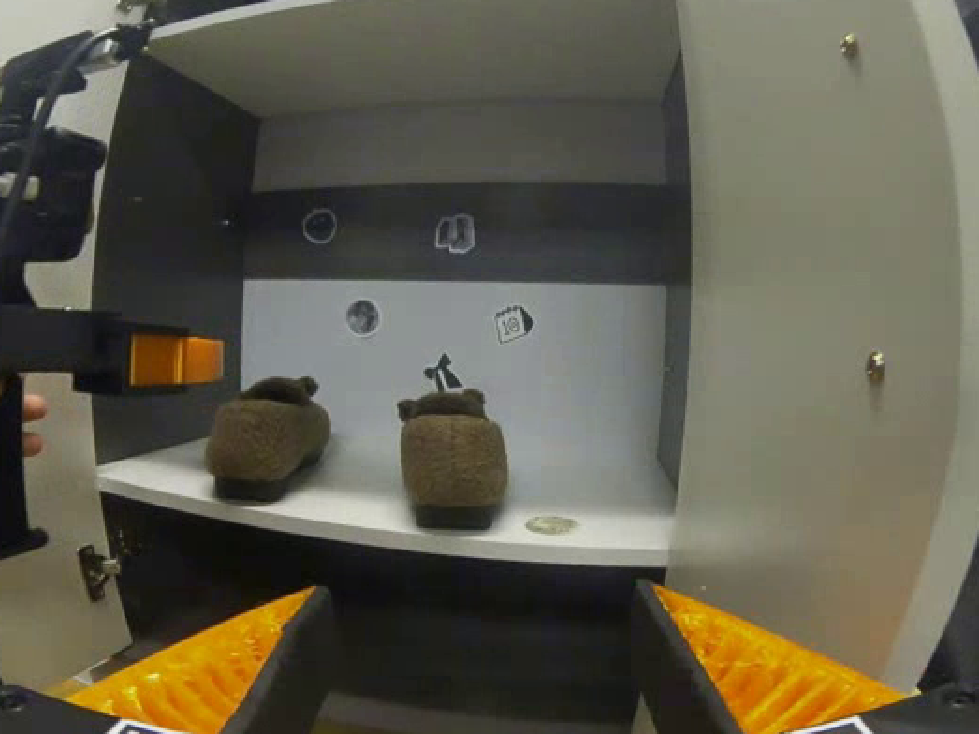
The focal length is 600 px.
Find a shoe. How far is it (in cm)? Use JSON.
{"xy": [452, 440], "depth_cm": 39.5}
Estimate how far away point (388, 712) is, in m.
0.388
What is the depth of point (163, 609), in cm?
48.6
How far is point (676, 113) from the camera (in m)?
0.518
